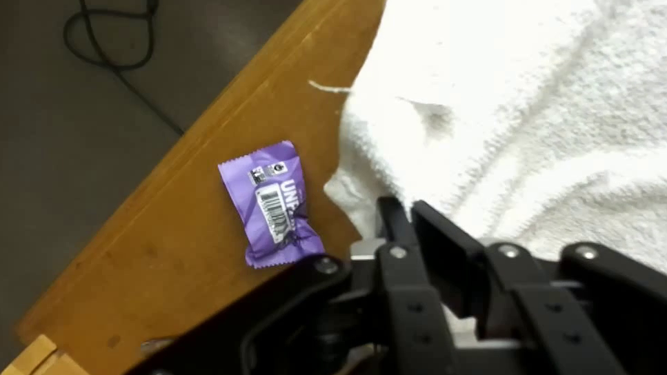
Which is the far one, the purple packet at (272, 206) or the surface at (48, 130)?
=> the surface at (48, 130)
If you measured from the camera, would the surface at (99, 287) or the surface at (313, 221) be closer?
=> the surface at (313, 221)
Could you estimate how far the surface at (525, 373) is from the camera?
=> 89 mm
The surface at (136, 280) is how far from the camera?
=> 374 mm
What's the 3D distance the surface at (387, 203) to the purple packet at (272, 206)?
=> 126 mm
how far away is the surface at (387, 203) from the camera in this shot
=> 163 mm
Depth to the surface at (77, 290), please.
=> 400 mm
